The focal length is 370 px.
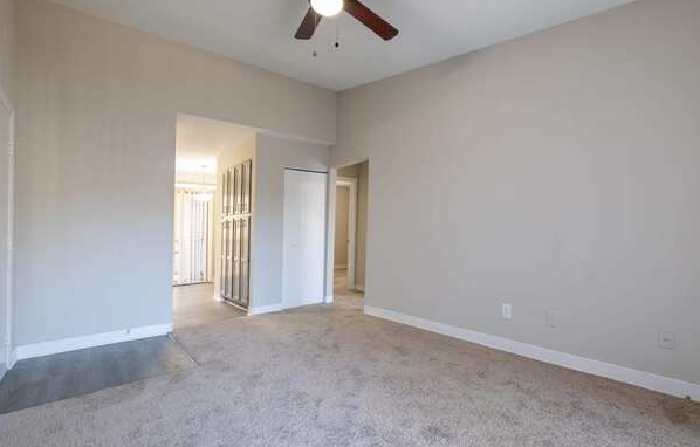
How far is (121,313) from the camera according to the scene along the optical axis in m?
3.58

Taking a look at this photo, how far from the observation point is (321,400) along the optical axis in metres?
2.43

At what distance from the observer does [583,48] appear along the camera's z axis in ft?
10.2

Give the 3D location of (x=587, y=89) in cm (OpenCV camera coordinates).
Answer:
(195, -110, 308)

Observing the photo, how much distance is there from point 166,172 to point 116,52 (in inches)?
45.9

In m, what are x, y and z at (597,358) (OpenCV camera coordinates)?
(1.99, 1.09, 2.96)

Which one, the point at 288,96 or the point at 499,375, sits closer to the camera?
the point at 499,375

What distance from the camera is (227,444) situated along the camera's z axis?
6.35ft

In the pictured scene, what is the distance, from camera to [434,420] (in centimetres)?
220

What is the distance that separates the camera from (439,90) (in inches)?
161

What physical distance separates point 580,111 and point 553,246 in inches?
45.2

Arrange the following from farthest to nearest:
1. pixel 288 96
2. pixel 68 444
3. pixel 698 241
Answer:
pixel 288 96 → pixel 698 241 → pixel 68 444

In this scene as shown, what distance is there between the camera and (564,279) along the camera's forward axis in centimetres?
317

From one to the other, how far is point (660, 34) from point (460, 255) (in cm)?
235

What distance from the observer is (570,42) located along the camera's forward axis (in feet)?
10.4

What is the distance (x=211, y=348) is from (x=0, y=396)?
1.41 m

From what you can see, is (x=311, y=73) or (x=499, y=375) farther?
(x=311, y=73)

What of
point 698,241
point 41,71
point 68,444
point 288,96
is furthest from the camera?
point 288,96

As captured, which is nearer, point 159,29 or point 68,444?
point 68,444

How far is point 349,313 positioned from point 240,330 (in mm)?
1449

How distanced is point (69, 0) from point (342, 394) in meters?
3.86

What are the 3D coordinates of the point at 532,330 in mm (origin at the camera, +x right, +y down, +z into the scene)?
(1643, 969, 3341)

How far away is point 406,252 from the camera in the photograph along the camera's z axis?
14.5 feet
